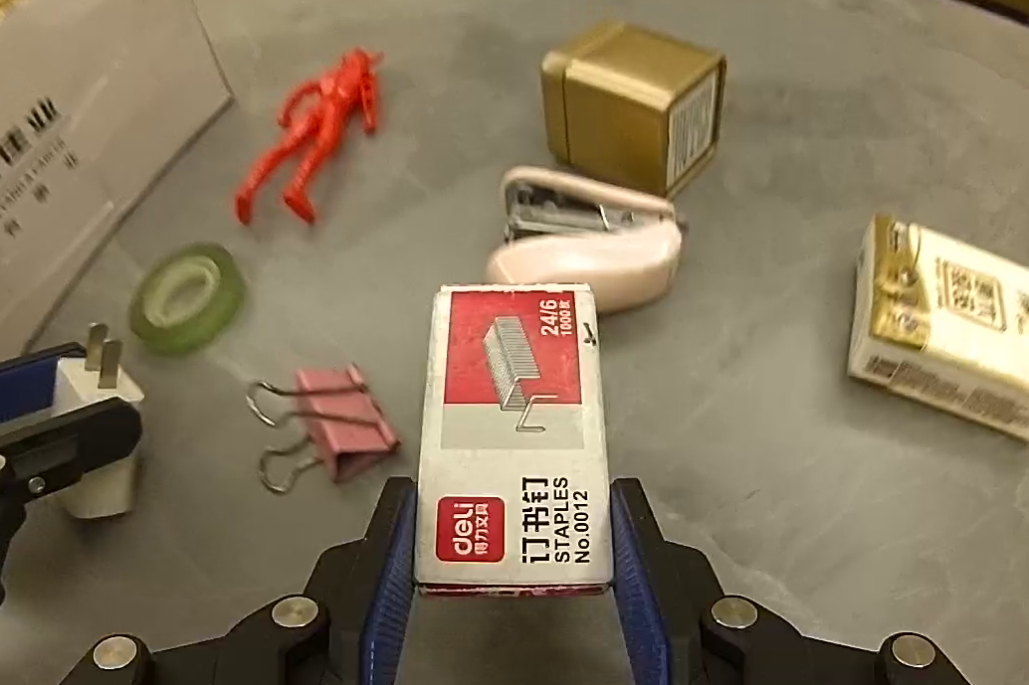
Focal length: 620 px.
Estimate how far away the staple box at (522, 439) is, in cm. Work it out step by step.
Real span: about 3.7 cm
Opposite edges: (420, 439), (605, 439)
Span in the image = 605 - 420 = 185 px
Distance = focal length * real span / span in the image = 620 * 3.7 / 185 = 12.4 cm
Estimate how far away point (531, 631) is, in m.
0.138
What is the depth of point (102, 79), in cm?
22.5
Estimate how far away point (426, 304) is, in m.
0.202
